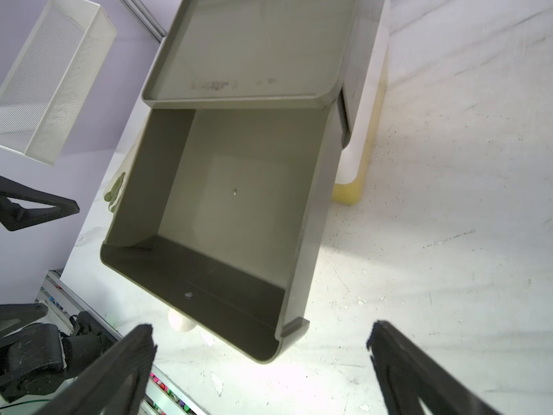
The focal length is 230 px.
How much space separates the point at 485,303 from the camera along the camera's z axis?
260mm

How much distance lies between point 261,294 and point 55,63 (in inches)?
26.79

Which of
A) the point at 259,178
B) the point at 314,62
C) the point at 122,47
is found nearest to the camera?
the point at 314,62

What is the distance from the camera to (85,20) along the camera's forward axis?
482 millimetres

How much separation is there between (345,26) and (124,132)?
2.201ft

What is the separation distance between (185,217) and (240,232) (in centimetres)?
7.7

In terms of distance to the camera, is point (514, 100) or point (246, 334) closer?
point (246, 334)

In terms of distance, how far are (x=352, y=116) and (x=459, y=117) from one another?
0.722ft

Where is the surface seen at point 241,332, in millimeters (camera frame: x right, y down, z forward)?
(-25, 80, 160)

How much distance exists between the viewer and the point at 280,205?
0.692 ft

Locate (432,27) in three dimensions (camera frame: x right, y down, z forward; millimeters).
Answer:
(233, -252, 363)

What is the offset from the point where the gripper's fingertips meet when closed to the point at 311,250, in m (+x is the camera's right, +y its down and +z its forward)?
(0.030, -0.022, 0.067)

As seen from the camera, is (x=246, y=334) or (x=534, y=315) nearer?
(x=246, y=334)

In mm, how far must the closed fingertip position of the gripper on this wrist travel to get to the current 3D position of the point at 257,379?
282

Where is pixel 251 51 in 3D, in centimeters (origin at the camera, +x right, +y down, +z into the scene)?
(-2.2, -12.3, 19.3)

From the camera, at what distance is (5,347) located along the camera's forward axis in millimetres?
312

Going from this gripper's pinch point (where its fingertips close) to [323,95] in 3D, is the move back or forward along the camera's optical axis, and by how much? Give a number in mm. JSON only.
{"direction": "forward", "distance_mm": 49}

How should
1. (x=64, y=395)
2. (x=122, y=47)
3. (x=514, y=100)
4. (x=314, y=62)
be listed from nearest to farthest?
(x=64, y=395), (x=314, y=62), (x=514, y=100), (x=122, y=47)

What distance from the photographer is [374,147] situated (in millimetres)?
346

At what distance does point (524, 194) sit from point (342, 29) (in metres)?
0.27

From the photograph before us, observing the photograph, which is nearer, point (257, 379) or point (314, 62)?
point (314, 62)

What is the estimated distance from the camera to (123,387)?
0.255ft

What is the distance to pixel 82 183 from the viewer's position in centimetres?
60.8

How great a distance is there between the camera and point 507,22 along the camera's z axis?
32.6cm

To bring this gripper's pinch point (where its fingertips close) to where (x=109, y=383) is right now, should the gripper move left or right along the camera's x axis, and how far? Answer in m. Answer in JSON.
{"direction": "left", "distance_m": 0.044}

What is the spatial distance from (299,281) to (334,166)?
85mm

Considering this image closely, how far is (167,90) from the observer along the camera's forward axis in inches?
8.88
